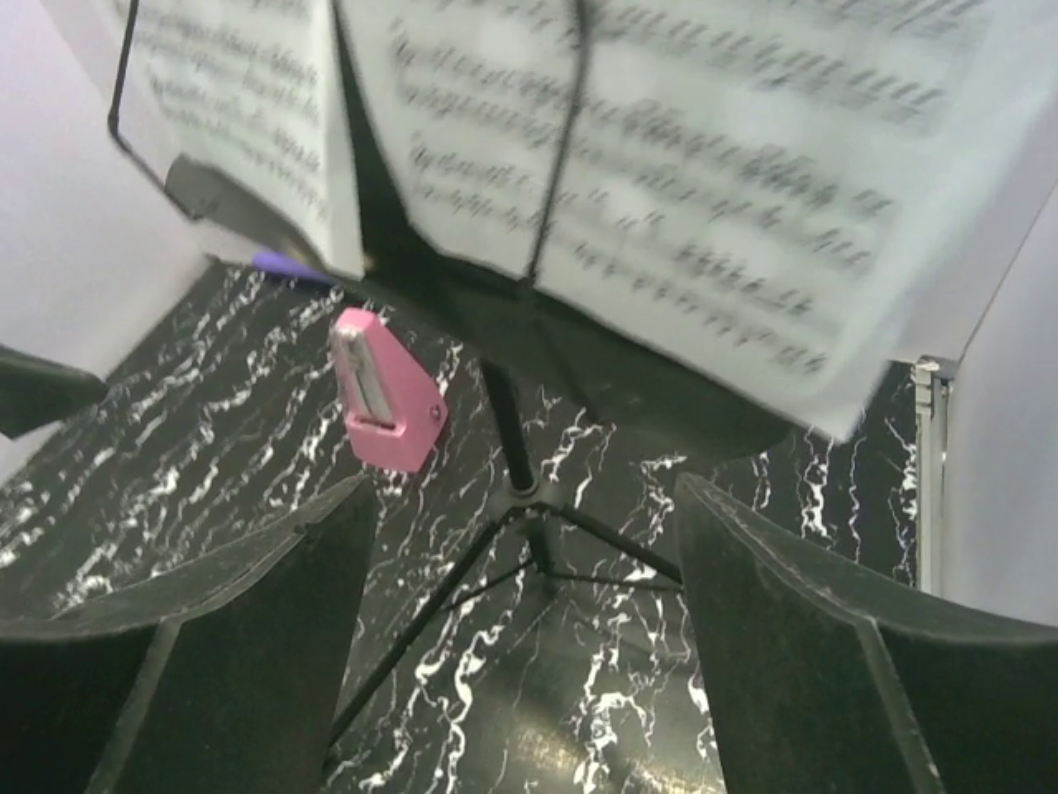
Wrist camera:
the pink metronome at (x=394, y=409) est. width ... 10.9 cm
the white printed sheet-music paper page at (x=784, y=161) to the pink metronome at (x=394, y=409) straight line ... 61.7 cm
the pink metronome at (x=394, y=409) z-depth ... 74.1 cm
